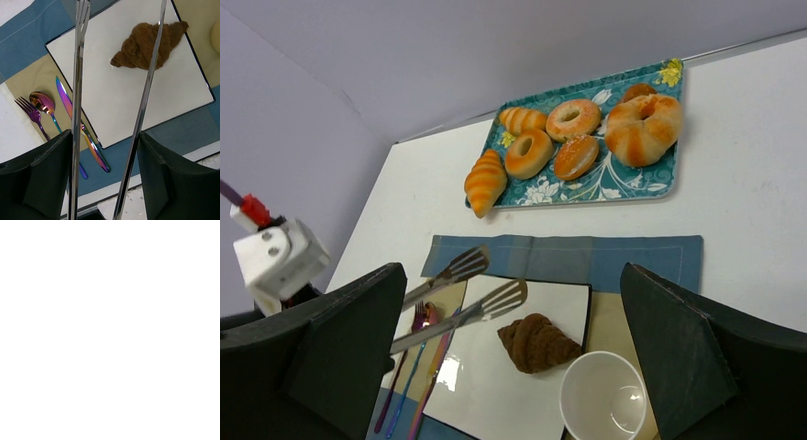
Report the depth value at pixel x=151, y=115. Report lengths in cm.
Approximately 31.9 cm.
What's the length of the vector from the fork seen at x=31, y=114 to the spoon seen at x=42, y=103 (cm)?
Approximately 4.6 cm.
Please tell me the depth of the spoon seen at x=42, y=103 as seen from the camera. Report lengths in cm.
Approximately 33.6 cm.
Give me the depth of the fork seen at x=31, y=114. Report lengths in cm.
Approximately 36.1 cm.
Need depth of pixel x=43, y=138 from the camera. Report lengths in cm.
Approximately 37.4 cm.
Of the two, pixel x=122, y=81 and pixel x=49, y=194, which one is farther back?
Pixel x=122, y=81.
what is distance of pixel x=0, y=69 to the camera
Report lengths in cm.
Approximately 34.7 cm.
